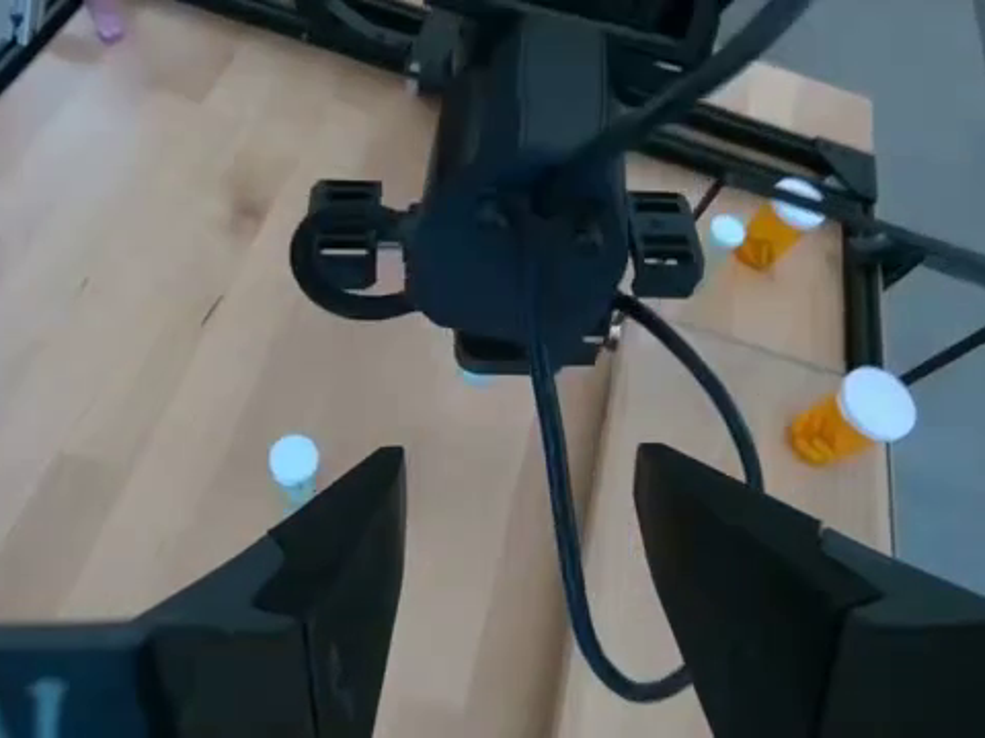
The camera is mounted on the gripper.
(1) fingers to the small bottle located at (862, 417) how far
Report lengths in inches. Roughly is fine. Reply in plain English.
Solution: About 14 in from the small bottle located at (862, 417).
(2) fingers to the smaller bottle located at (292, 458) how far
Report lengths in inches. Roughly is fine. Reply in plain English.
Solution: About 11 in from the smaller bottle located at (292, 458).
